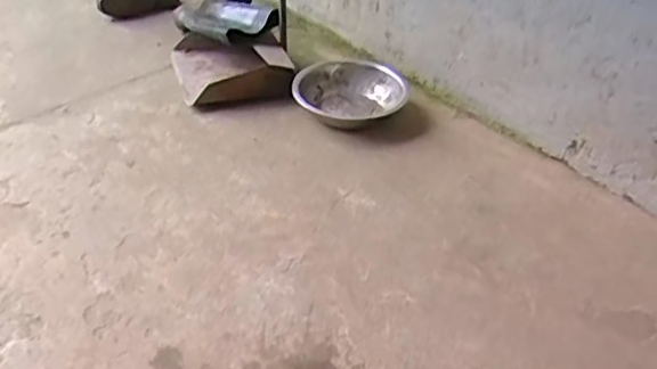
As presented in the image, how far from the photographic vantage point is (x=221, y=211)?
1.260 metres

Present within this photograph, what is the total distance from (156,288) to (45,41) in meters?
1.016

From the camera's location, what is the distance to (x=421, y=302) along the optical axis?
1104 millimetres

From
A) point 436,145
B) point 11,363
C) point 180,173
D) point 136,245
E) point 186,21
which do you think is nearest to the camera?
point 11,363

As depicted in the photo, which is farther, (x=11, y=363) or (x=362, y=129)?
(x=362, y=129)

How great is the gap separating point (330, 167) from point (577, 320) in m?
0.573

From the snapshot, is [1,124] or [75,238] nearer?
[75,238]

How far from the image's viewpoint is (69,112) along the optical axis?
1532mm

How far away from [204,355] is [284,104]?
69.5 centimetres

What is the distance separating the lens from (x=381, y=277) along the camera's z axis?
3.783 feet

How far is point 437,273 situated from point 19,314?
692mm

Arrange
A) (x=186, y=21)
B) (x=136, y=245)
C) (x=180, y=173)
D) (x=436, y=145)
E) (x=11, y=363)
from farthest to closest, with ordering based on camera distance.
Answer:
1. (x=186, y=21)
2. (x=436, y=145)
3. (x=180, y=173)
4. (x=136, y=245)
5. (x=11, y=363)

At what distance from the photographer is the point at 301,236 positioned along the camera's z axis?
3.959 feet

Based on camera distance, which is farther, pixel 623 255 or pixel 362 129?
pixel 362 129

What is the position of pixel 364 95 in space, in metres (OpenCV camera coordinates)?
(0.089, -0.222, 1.647)

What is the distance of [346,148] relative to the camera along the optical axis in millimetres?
1462

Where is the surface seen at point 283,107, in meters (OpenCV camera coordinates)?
(-0.103, -0.177, 1.524)

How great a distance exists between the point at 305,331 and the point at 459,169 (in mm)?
572

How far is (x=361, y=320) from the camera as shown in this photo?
1.067 meters

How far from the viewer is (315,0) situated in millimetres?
1950

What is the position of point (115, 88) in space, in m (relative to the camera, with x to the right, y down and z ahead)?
(-0.525, -0.238, 1.640)

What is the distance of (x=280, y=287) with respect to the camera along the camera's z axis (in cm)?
111.4

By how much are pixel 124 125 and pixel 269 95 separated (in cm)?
33.1
